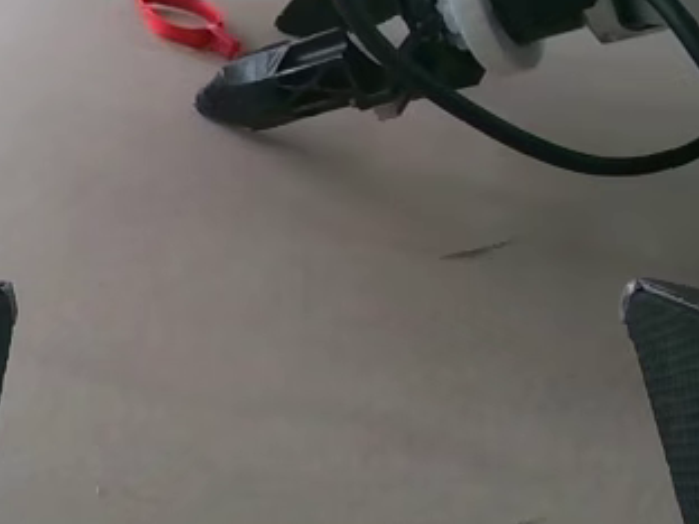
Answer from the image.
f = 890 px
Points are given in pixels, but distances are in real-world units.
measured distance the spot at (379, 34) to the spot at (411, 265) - 8 cm
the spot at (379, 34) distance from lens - 28 cm
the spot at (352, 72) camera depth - 30 cm
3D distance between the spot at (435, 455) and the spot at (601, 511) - 5 cm
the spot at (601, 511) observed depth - 24 cm
